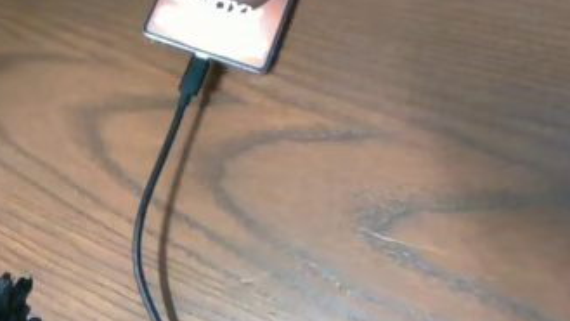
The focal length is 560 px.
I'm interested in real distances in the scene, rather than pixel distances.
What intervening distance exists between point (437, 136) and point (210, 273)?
0.139m

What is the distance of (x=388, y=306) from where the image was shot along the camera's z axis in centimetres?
27.2

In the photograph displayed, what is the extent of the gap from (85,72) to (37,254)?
118mm

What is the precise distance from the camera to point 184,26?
0.338m

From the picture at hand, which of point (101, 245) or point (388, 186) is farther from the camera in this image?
point (101, 245)

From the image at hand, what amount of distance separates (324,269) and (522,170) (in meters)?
0.107

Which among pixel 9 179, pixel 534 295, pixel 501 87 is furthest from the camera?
pixel 9 179

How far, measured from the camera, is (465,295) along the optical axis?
0.865 feet

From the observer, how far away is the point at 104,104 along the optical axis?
1.168 ft

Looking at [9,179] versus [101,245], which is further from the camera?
[9,179]

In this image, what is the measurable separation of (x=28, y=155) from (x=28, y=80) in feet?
0.181

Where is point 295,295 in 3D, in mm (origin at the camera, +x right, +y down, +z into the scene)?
(5, 67, 287)

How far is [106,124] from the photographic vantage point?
35.2 cm

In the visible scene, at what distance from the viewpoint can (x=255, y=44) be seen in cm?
32.6

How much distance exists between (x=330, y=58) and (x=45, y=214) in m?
0.196

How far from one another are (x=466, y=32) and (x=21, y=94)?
29.1 centimetres

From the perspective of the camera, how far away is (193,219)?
31.6 centimetres

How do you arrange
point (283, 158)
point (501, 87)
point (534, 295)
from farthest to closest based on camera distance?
point (283, 158), point (501, 87), point (534, 295)

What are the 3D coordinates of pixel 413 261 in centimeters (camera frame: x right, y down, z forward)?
(6.2, 4.8, 27.5)

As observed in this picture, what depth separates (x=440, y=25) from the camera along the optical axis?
0.303 metres

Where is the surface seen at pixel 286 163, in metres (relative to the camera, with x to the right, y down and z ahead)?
(0.001, 0.001, 0.308)

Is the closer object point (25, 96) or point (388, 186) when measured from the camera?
point (388, 186)

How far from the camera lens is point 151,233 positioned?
32.1 cm
